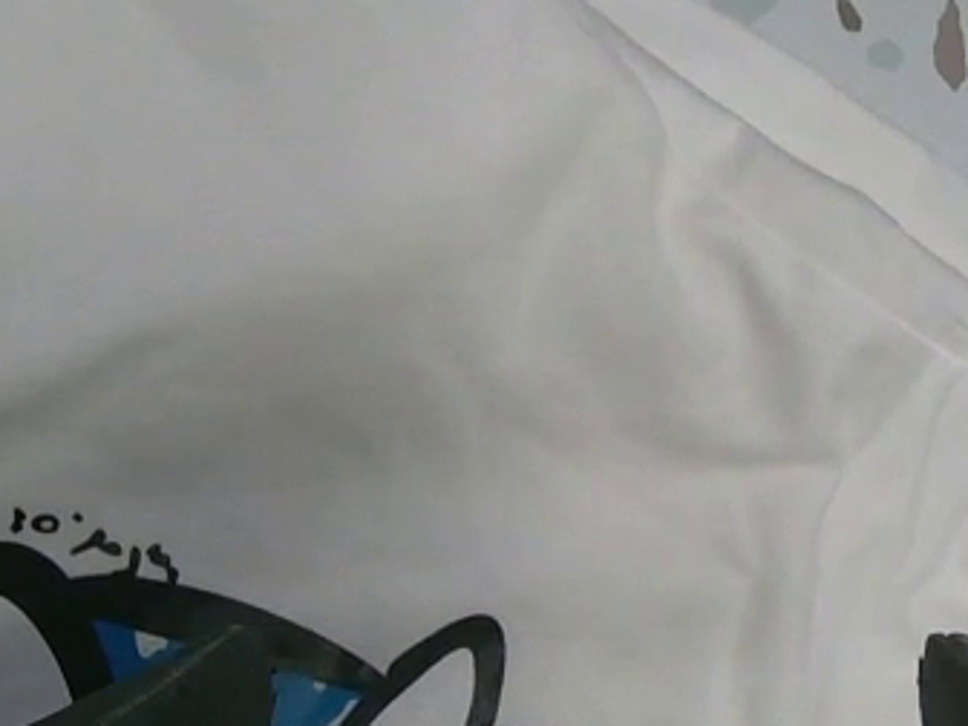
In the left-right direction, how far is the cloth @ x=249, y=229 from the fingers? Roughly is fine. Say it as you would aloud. Six centimetres to the left.
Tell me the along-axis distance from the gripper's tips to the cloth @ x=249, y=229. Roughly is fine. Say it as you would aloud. Seven centimetres.
